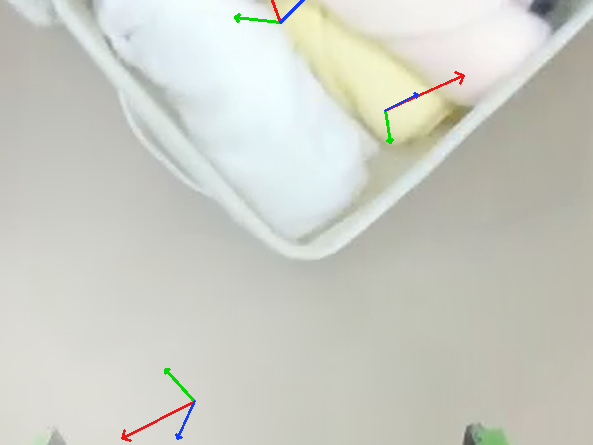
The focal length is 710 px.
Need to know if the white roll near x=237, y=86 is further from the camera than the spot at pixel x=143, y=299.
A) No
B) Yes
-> A
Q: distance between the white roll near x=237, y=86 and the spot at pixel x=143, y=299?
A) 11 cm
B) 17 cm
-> B
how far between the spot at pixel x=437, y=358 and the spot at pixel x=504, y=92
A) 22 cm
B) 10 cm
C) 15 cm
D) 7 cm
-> A
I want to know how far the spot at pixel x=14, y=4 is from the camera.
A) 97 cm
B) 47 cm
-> B
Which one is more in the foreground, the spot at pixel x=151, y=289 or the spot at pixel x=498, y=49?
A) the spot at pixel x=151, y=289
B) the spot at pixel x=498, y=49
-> B
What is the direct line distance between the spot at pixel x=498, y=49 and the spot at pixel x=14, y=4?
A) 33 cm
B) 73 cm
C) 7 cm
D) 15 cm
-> A
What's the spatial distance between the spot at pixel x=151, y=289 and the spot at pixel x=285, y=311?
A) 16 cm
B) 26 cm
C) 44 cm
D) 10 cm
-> D
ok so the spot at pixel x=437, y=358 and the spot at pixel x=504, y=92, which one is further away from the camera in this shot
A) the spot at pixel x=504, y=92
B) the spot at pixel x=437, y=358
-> B
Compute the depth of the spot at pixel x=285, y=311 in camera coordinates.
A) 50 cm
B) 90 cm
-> A
